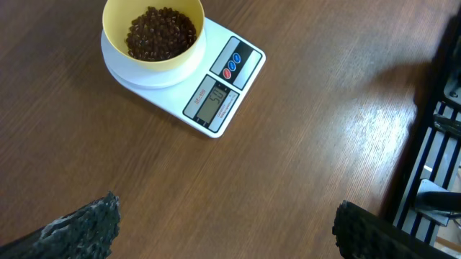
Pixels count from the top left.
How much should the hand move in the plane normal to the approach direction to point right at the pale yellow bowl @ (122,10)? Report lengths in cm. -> 13.8 centimetres to the left, then 7.9 centimetres up
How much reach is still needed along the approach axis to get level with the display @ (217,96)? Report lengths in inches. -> around 9.7 inches
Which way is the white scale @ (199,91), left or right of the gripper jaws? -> left
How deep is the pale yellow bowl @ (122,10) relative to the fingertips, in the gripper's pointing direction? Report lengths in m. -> around 0.263 metres
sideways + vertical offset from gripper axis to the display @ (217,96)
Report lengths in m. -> 0.019 metres to the left, then 0.031 metres down
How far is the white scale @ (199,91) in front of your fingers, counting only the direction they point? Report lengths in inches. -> around 9.7 inches
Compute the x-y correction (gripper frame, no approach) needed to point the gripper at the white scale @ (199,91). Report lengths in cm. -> 4.4 centimetres to the left, then 2.3 centimetres down
